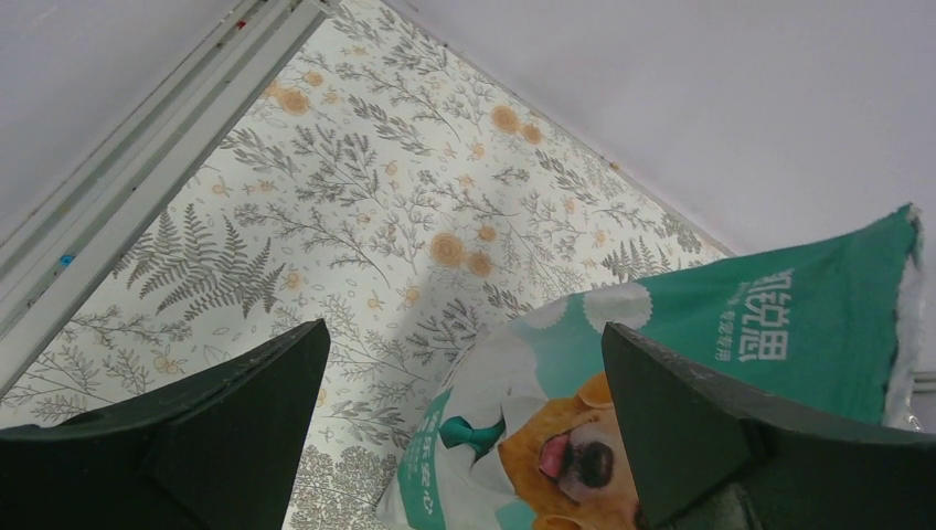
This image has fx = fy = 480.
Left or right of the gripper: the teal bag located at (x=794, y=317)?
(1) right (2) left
1
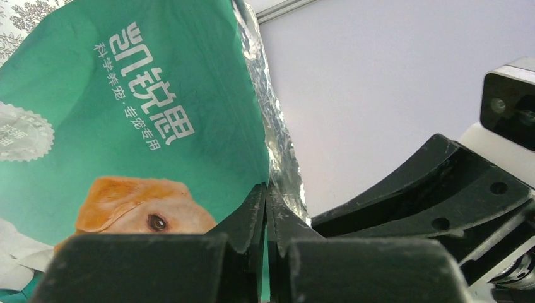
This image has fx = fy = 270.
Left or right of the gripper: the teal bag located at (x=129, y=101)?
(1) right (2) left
2
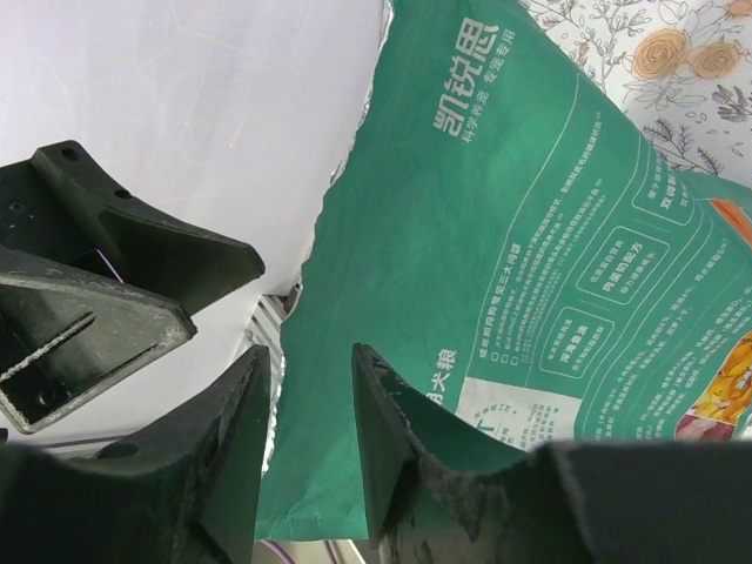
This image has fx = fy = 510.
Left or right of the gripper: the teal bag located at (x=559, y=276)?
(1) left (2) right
2
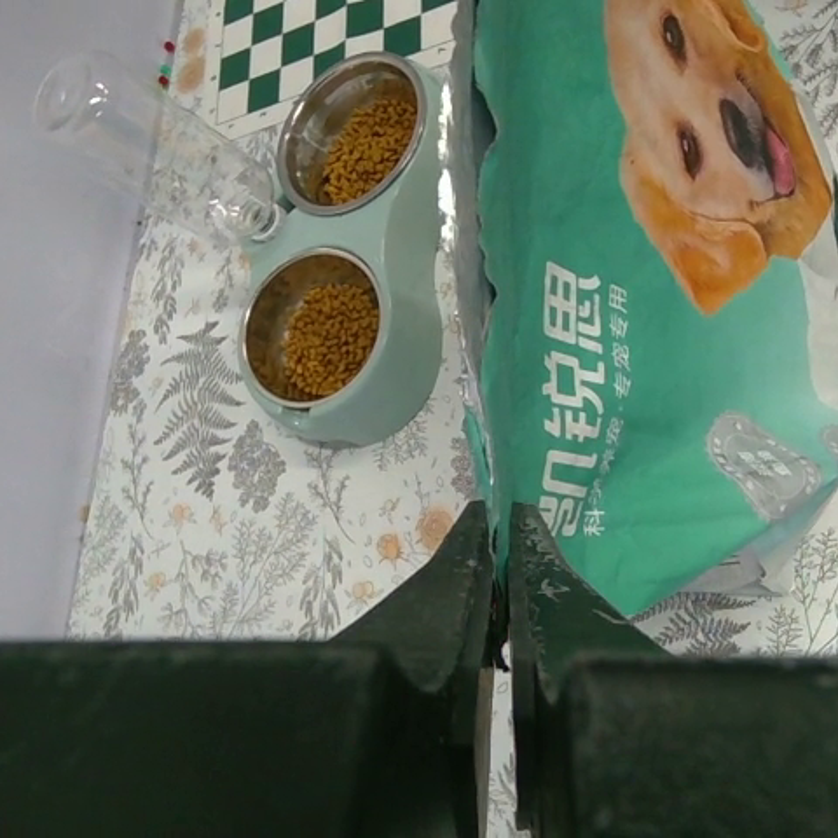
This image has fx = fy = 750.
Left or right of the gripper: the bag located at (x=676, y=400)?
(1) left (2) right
2
